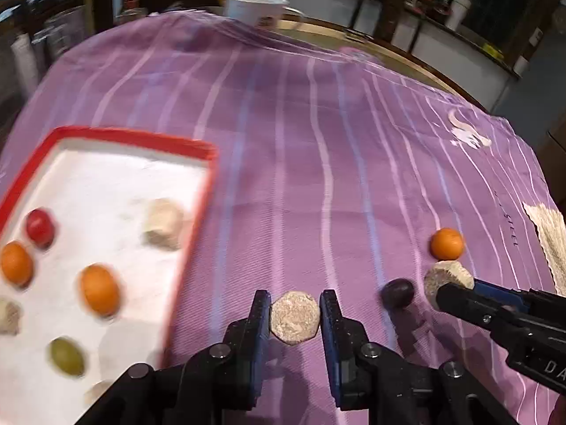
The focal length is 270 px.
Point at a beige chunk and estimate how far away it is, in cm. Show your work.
Position in the image: (295, 317)
Edge pixels: (295, 290), (295, 345)
Span in pixels = 345 − 290 = 55 px
True span ≈ 2.3 cm
Distance from the camera = focal length × true span ÷ span in pixels = 270 × 2.3 ÷ 55 = 11.3 cm
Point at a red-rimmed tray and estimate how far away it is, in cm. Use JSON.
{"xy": [89, 133], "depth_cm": 20.1}
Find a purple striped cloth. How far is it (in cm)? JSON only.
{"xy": [296, 150], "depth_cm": 27.2}
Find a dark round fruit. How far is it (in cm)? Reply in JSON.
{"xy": [397, 292], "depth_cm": 19.4}
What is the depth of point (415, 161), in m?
0.311
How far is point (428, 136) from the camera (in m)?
0.365
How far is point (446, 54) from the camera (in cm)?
119.3
